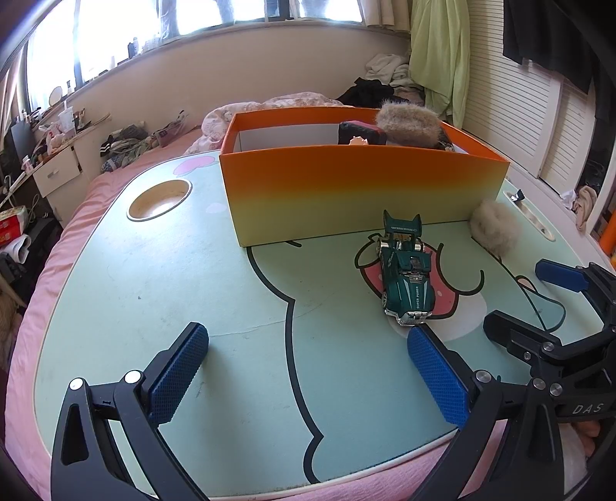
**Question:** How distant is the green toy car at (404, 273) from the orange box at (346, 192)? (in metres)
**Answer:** 0.059 m

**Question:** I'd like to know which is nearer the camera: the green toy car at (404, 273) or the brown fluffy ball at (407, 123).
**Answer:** The green toy car

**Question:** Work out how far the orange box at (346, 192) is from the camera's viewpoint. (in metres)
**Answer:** 0.137 m

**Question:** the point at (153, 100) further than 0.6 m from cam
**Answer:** Yes

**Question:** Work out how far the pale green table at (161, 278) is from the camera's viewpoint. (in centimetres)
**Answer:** 13.8 cm

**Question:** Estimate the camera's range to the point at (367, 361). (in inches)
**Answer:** 4.1 in

